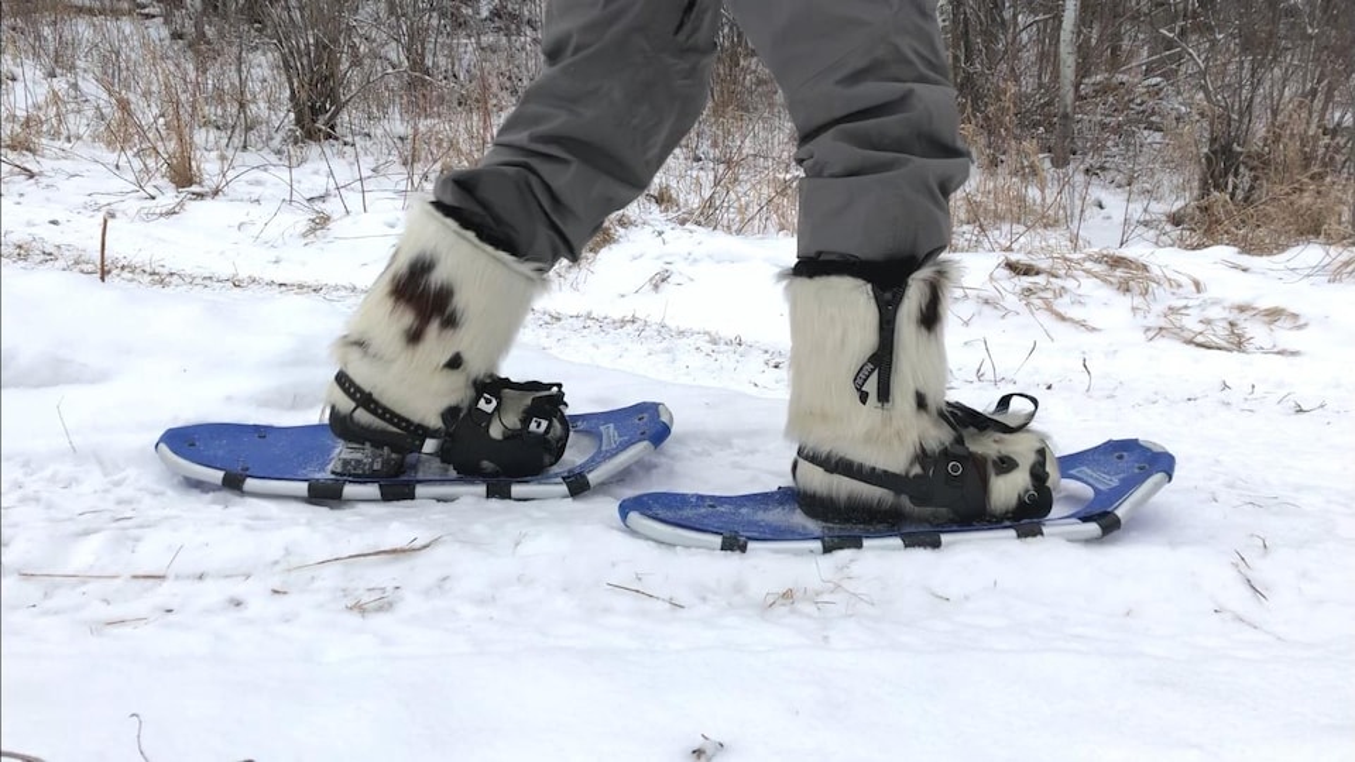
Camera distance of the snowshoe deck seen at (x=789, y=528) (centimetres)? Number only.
150.3
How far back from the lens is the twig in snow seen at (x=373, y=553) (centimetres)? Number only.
133.4
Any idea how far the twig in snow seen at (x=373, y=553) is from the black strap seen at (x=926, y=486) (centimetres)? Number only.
62.6
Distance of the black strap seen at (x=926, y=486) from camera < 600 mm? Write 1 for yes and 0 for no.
0
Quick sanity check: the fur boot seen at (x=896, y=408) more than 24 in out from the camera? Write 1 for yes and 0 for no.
1
